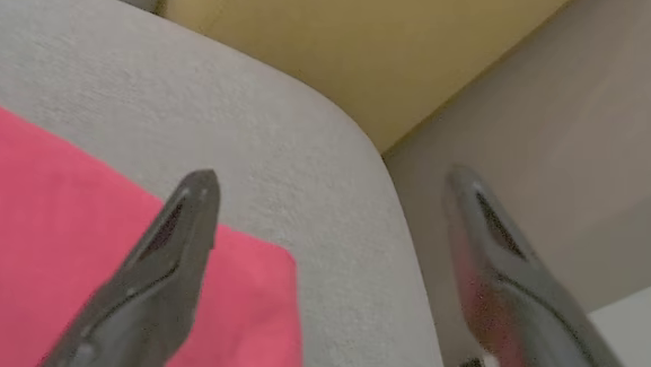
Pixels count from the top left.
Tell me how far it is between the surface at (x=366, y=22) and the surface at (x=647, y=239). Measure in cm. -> About 30.8 centimeters apart.
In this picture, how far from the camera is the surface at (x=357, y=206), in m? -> Close to 0.393 meters.
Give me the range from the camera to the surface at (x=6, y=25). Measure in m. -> It's about 0.286 meters away.
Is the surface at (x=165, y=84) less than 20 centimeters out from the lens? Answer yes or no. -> No.
